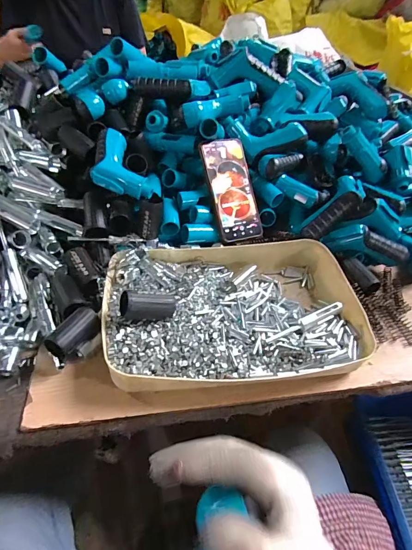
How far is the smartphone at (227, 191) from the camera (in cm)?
55.8
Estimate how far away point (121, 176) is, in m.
0.491
